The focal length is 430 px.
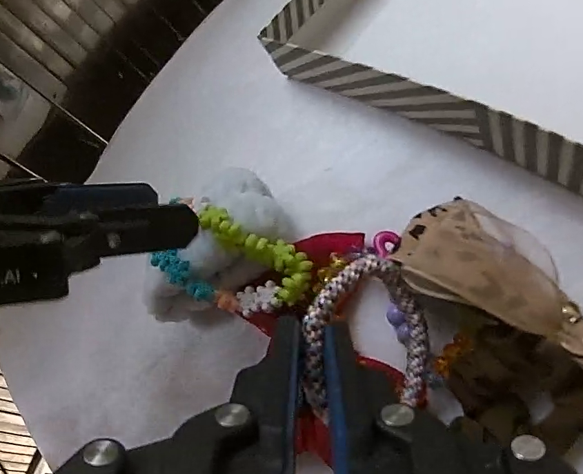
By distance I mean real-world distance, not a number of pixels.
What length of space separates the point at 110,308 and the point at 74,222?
0.475 ft

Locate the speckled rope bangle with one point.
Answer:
[351, 280]

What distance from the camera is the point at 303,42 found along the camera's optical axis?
0.257 meters

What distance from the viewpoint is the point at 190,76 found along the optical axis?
318 millimetres

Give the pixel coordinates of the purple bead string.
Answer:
(411, 321)

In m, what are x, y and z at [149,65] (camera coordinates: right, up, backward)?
(-0.166, 0.197, -0.441)

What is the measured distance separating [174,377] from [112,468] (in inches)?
6.19

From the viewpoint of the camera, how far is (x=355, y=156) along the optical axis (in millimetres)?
214

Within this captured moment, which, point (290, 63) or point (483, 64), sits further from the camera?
point (290, 63)

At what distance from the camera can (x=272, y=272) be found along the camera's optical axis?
190mm

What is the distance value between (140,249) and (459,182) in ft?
0.461

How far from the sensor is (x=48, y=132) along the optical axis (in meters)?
0.383

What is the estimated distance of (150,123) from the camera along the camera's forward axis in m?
0.317

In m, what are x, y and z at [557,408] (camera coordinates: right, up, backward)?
(0.086, -0.057, -0.110)

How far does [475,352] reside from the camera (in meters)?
0.131

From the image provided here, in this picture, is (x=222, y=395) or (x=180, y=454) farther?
(x=222, y=395)

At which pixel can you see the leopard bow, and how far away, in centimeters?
(497, 277), 12.3 centimeters

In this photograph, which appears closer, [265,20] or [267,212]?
[267,212]

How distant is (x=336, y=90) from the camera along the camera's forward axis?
233 millimetres
